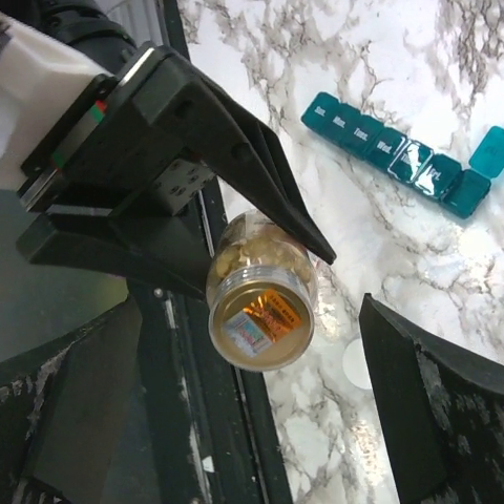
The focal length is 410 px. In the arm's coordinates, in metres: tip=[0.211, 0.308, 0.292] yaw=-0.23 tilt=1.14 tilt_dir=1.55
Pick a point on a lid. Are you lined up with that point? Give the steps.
Lid: pixel (261, 324)
Going straight down, the gripper lands at: (250, 308)
Offset right in the picture ≈ 0.002 m
Offset up in the picture ≈ -0.006 m
Picture right, in the arm's axes = (cos(yaw), sin(yaw)) = (cos(-0.23), sin(-0.23)) = (0.974, -0.228)
Picture up, in the arm's axes = (-sin(yaw), cos(yaw)) = (0.228, 0.974)
Move = offset right · picture right + offset up · picture up = 0.002 · (0.974, -0.228) + (-0.006) · (0.228, 0.974) = (0.001, -0.006) m
Target = tip + move = (0.211, 0.308) + (0.001, -0.006) = (0.212, 0.302) m
Distance to move = √(0.001² + (-0.006)²) = 0.006 m
Lined up (within 0.02 m)? 0.006 < 0.02, so yes
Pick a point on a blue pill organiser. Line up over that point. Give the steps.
Blue pill organiser: pixel (433, 173)
Going straight down, the gripper lands at: (250, 308)
Offset right in the picture ≈ 0.063 m
Offset up in the picture ≈ 0.140 m
Picture right, in the arm's axes = (cos(yaw), sin(yaw)) = (cos(-0.23), sin(-0.23)) = (0.974, -0.228)
Picture up, in the arm's axes = (-sin(yaw), cos(yaw)) = (0.228, 0.974)
Move = offset right · picture right + offset up · picture up = 0.063 · (0.974, -0.228) + 0.140 · (0.228, 0.974) = (0.093, 0.122) m
Target = tip + move = (0.211, 0.308) + (0.093, 0.122) = (0.304, 0.430) m
Distance to move = √(0.093² + 0.122²) = 0.153 m
Lined up before moving (within 0.02 m)? 0.153 ≥ 0.02, so no
